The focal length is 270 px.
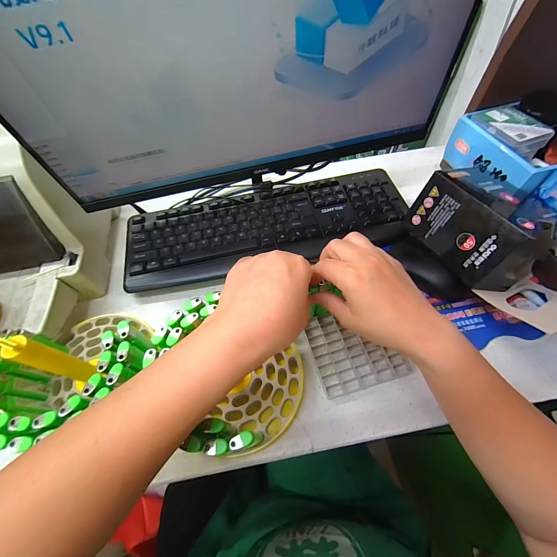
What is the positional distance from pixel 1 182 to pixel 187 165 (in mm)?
205

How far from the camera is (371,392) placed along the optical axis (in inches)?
12.40

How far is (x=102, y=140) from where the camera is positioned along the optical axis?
0.306m

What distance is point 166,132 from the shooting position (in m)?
0.310

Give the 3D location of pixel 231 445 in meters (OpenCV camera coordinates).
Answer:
(-0.037, 0.132, 0.217)

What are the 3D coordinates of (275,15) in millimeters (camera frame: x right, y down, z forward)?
(-3, -238, 248)

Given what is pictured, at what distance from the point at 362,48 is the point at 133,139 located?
0.266 metres

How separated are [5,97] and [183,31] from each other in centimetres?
17.8

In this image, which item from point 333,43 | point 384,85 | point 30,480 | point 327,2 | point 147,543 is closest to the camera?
point 30,480

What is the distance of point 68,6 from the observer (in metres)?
0.217

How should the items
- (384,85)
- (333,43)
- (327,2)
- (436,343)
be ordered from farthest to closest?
1. (384,85)
2. (333,43)
3. (327,2)
4. (436,343)

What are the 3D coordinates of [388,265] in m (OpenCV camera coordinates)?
(0.095, -0.011, 0.238)

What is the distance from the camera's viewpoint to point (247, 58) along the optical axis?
0.273 metres

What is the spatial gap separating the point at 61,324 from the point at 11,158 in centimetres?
19.7

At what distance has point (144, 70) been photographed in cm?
26.0

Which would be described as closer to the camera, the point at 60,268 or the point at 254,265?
the point at 254,265

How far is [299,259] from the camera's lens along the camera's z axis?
0.724ft

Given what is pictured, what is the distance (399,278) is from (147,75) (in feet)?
0.992

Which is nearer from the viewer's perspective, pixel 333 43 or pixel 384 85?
pixel 333 43

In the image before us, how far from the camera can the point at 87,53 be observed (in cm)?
24.2

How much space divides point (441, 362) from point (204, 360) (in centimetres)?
18.0

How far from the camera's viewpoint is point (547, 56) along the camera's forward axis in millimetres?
487

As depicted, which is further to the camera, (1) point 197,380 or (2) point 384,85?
(2) point 384,85
